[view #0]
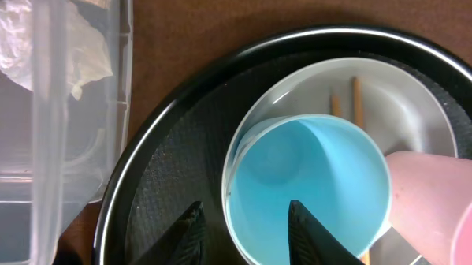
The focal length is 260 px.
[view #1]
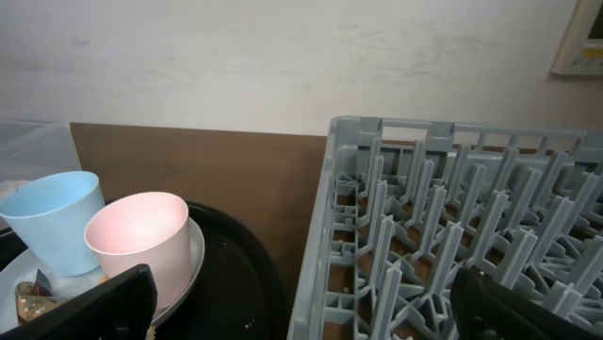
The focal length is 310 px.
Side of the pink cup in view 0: right.
